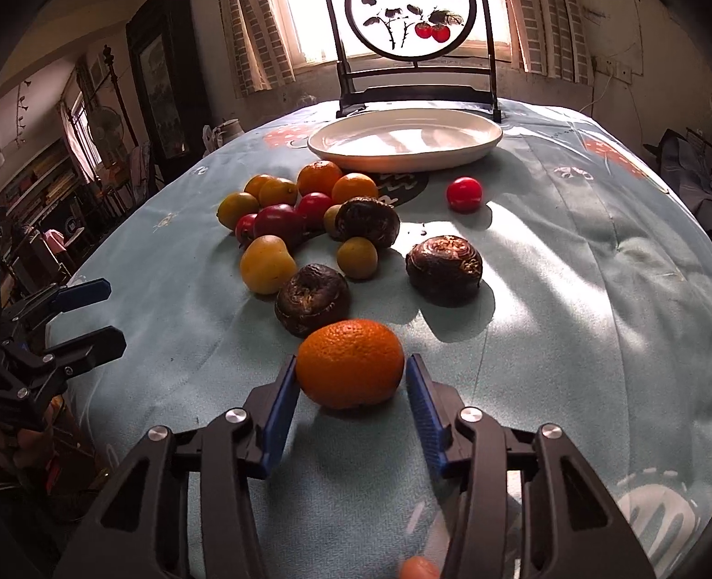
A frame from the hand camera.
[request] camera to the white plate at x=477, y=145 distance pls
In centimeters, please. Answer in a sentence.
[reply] The z-distance from the camera to the white plate at x=477, y=145 is 23.7 centimeters.
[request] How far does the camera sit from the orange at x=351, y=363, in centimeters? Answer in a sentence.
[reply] From the lens, the orange at x=351, y=363 is about 9.8 centimeters away.
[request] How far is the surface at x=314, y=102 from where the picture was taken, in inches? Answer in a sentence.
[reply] In this image, the depth of the surface at x=314, y=102 is roughly 43.0 inches.
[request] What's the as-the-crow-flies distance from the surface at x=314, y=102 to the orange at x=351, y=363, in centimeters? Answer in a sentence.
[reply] The vector from the surface at x=314, y=102 to the orange at x=351, y=363 has a length of 135.5 centimeters.
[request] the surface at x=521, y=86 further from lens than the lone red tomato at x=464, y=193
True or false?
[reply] true
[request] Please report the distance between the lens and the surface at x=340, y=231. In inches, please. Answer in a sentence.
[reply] The surface at x=340, y=231 is at a depth of 7.3 inches.
